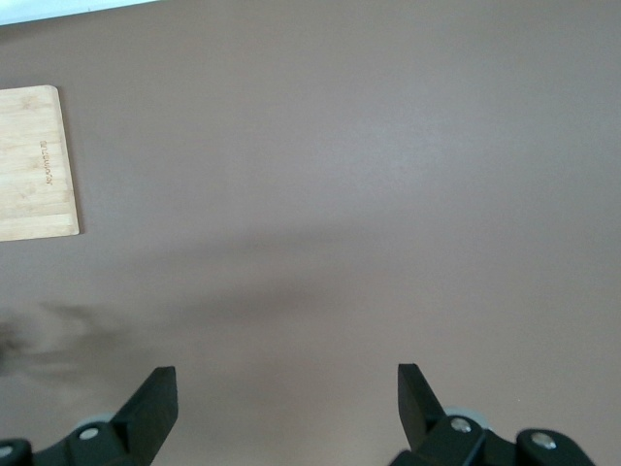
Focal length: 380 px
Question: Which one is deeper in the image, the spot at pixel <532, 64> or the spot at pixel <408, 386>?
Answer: the spot at pixel <532, 64>

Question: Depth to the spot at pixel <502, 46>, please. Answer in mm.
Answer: The spot at pixel <502, 46> sits about 556 mm away.

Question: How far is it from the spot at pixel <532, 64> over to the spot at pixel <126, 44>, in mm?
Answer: I get 625 mm.

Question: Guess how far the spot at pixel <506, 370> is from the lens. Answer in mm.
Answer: Estimated at 611 mm.

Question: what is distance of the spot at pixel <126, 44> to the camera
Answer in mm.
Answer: That's 588 mm.

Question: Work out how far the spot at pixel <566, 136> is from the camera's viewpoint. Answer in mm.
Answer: Looks like 565 mm.

